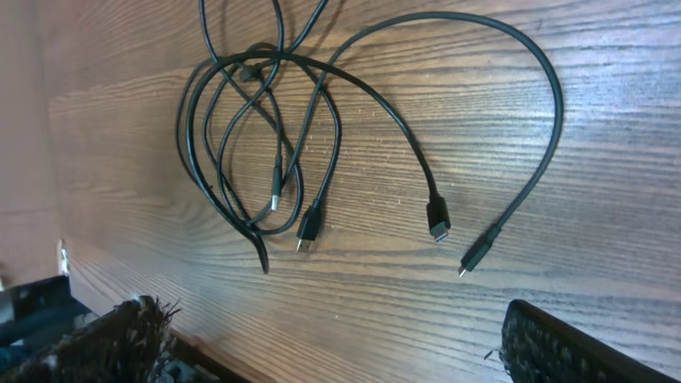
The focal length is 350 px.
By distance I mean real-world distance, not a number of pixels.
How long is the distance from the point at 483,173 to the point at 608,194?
0.07 metres

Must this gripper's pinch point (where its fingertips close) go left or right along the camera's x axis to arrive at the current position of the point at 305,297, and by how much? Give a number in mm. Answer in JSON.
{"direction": "left", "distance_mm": 30}

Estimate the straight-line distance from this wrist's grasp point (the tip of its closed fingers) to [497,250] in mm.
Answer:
165

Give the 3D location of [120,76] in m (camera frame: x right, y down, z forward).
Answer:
(-0.313, -0.164, 0.494)

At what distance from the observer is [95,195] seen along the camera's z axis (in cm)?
60.4

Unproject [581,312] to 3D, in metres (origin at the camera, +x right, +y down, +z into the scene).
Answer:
(0.142, 0.072, 0.200)

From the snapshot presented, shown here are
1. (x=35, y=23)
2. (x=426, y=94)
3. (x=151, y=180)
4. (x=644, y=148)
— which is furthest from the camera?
(x=35, y=23)

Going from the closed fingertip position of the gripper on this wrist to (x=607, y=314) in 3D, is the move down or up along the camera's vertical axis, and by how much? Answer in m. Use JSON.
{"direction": "down", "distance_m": 0.035}

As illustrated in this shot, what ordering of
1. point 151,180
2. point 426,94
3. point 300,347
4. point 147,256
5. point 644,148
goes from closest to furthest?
point 644,148, point 426,94, point 300,347, point 151,180, point 147,256

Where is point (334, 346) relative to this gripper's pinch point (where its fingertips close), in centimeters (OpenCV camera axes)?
(-0.3, 10.9, 22.2)

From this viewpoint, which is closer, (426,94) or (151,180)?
(426,94)

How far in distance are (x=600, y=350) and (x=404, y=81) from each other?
210 millimetres

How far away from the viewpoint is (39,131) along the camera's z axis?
2.299ft

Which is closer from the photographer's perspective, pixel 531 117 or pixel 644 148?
pixel 644 148

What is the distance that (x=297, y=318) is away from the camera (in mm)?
340

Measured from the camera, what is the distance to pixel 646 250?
17.9 cm

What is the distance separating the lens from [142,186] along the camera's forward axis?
0.50 meters

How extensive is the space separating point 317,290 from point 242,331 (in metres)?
0.14

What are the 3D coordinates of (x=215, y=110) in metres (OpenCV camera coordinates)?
(-0.133, -0.087, 0.376)

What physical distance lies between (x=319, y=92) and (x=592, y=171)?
0.655 ft

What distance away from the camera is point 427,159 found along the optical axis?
0.797 feet

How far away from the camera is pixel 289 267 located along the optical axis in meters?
0.34

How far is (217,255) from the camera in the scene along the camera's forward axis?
407mm

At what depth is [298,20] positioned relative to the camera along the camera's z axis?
294 millimetres

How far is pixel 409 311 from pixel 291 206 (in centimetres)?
13.9

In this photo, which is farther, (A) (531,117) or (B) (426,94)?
(B) (426,94)

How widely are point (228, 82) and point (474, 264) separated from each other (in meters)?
0.29
